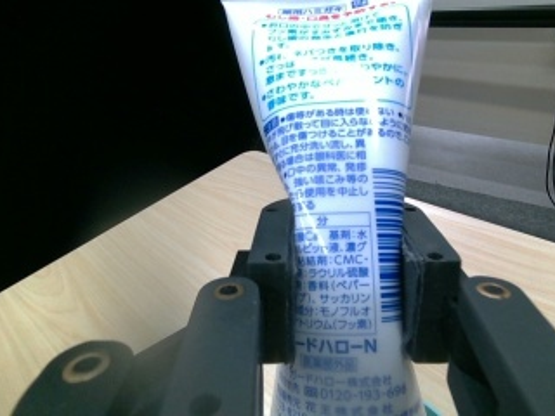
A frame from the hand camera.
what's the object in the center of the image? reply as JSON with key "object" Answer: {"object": "toothpaste tube"}
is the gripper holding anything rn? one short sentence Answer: Yes, it's holding a white toothpaste tube between its jaws.
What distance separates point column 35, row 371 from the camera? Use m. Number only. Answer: 0.355
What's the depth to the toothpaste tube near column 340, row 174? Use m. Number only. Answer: 0.087
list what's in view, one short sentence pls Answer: A white tube with blue Japanese text, black gripper jaws, a light wood-look tabletop, and a black cable at the right edge.
